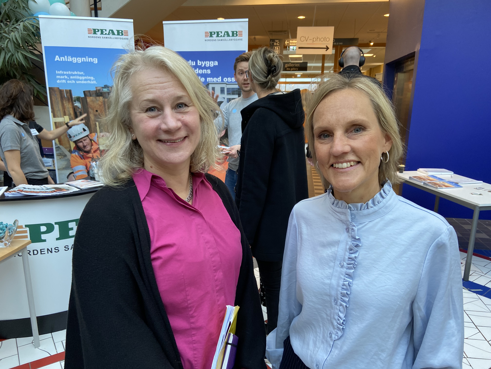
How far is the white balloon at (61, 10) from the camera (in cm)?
500.4
